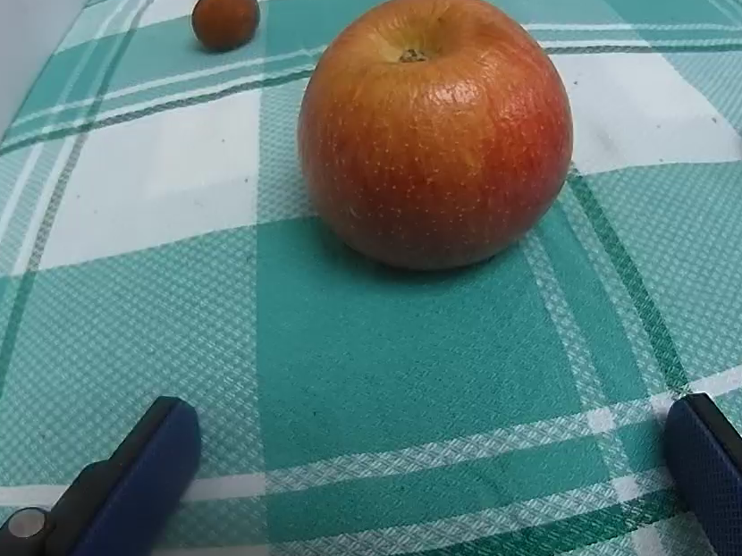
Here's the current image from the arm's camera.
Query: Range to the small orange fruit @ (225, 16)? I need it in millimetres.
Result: 213mm
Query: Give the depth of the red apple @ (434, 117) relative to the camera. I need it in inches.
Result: 4.1in
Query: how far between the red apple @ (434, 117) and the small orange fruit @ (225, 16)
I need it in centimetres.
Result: 16.0cm
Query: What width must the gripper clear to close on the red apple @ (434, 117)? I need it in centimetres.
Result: 6.0cm
